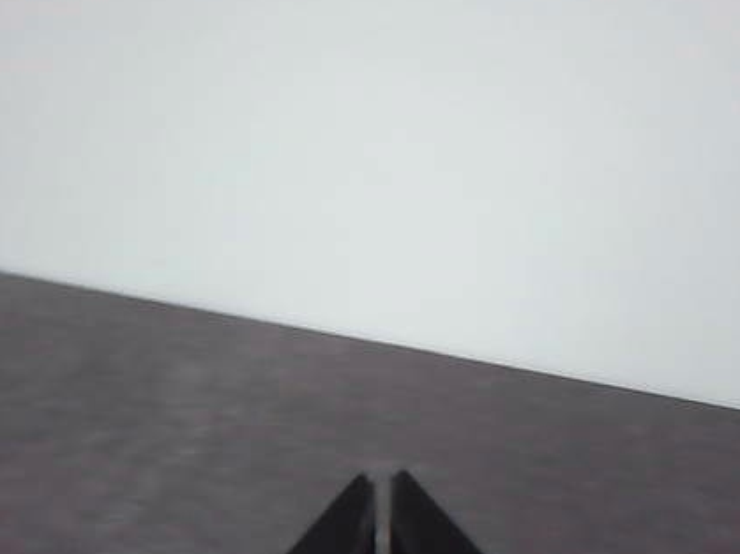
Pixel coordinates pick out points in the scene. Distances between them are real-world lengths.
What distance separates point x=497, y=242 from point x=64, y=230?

424 millimetres

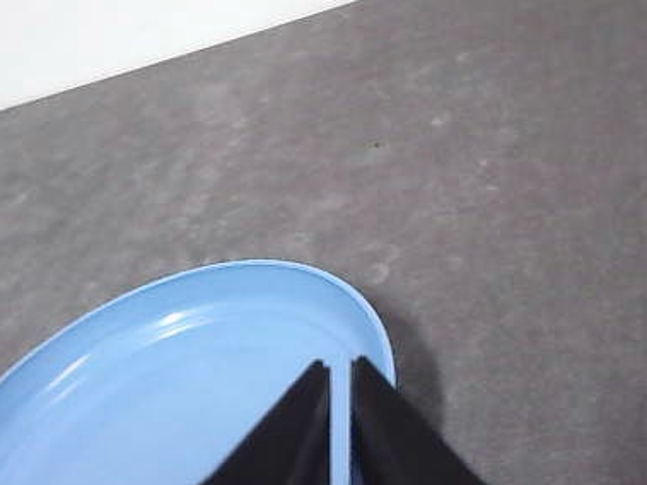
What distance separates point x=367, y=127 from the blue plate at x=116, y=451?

259 millimetres

